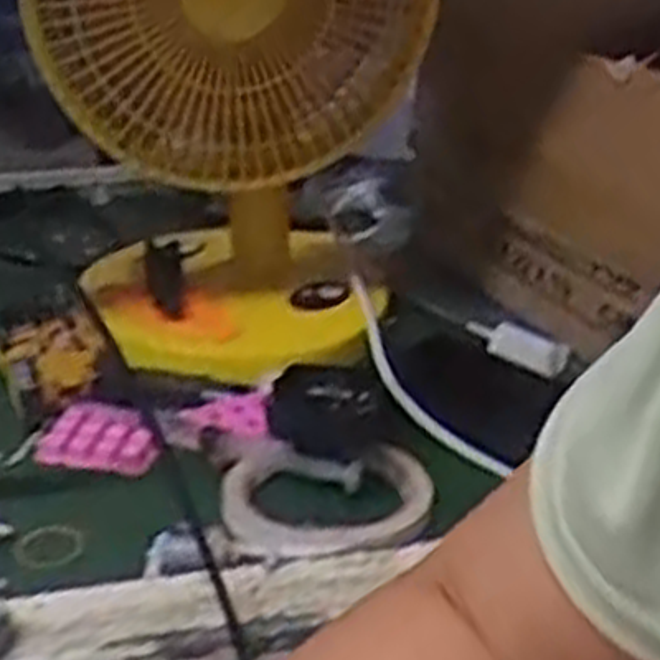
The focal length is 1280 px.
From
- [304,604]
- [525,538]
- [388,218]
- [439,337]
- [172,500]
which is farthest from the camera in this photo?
[388,218]

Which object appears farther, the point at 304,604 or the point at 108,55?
the point at 108,55

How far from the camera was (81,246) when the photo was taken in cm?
89.2

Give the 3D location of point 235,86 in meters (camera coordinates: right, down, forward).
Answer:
(-0.050, -0.129, 0.675)

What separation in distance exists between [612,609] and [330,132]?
16.68 inches

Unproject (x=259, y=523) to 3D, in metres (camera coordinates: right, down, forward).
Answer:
(-0.032, 0.088, 0.591)

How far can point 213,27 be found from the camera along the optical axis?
0.686 metres

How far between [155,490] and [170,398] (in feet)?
0.270

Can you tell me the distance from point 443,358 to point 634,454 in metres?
0.473

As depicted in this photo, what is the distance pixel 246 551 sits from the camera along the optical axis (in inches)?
22.48

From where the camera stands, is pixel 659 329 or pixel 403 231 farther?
pixel 403 231

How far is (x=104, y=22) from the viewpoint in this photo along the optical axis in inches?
25.14

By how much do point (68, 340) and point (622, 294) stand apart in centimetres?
30.8

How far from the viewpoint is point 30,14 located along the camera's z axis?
61.5cm

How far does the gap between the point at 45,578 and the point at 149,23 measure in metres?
0.287

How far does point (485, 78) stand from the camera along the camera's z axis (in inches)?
34.78

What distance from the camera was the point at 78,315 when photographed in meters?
0.752

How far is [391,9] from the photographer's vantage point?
68.6 centimetres

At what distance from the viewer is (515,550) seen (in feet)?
1.252

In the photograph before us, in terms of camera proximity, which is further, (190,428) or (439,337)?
(439,337)

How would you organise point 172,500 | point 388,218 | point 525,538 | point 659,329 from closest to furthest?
point 659,329
point 525,538
point 172,500
point 388,218

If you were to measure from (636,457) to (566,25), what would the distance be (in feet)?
2.168

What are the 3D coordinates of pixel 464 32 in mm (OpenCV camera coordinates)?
(90, -199, 858)
